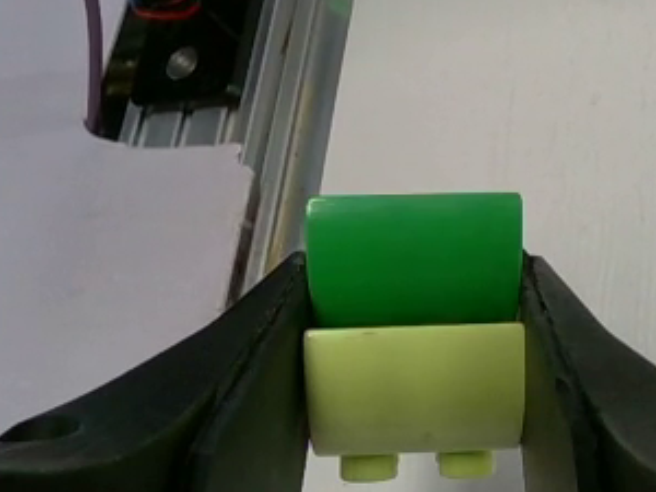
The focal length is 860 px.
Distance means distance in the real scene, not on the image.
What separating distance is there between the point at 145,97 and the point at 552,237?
9.80 inches

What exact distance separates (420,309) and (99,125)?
417 millimetres

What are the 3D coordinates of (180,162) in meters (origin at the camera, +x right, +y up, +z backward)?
(-0.076, 0.045, -0.467)

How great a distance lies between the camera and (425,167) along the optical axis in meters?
0.393

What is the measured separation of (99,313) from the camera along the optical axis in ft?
1.507

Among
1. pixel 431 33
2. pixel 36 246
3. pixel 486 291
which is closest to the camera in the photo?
pixel 486 291

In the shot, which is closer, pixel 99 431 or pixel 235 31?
pixel 99 431

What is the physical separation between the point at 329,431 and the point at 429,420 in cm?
1.5

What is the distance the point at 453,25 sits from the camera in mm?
412

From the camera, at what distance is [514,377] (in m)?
0.120

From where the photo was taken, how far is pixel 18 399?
46.7 cm

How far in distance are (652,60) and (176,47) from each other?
26.4cm

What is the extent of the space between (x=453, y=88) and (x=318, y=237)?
29.1 centimetres

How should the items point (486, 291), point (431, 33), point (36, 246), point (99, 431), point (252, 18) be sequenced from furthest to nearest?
1. point (36, 246)
2. point (252, 18)
3. point (431, 33)
4. point (486, 291)
5. point (99, 431)

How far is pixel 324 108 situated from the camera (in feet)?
1.445

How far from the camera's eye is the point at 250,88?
46.0cm

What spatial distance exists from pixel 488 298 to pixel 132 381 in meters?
0.053

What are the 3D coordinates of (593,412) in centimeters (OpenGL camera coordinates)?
(2.5, -1.6, -8.0)

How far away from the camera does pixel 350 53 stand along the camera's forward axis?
0.438 metres

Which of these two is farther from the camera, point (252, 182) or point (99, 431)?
point (252, 182)

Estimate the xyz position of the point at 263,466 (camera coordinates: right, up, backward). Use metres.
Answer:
(-0.007, -0.025, -0.103)

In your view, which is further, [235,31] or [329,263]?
[235,31]

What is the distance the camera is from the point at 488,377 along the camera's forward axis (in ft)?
0.396
